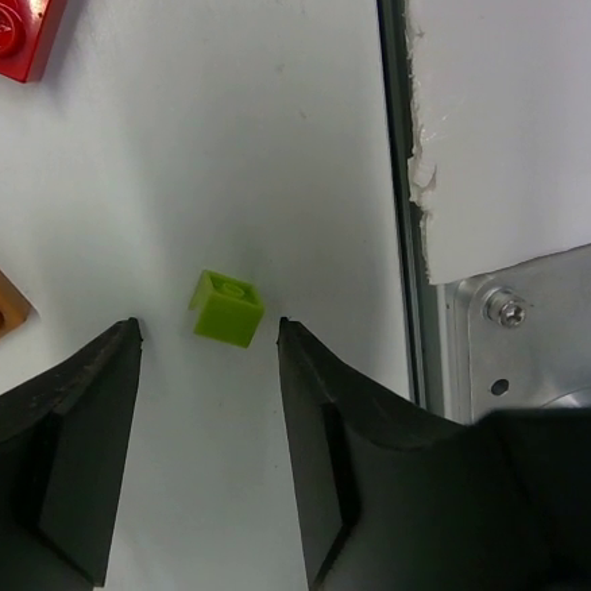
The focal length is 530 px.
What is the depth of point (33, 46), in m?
0.105
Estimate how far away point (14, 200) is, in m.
0.134
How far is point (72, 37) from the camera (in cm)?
12.2
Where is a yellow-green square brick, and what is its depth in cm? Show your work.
Location: (230, 306)
Edge pixels: (192, 298), (260, 321)
Size in the image = √((260 − 192)² + (321 − 298)²) = 72 px
True size ≈ 2.0 cm
Depth = focal length × true size ÷ size in the image = 530 × 2.0 ÷ 72 = 14.7 cm
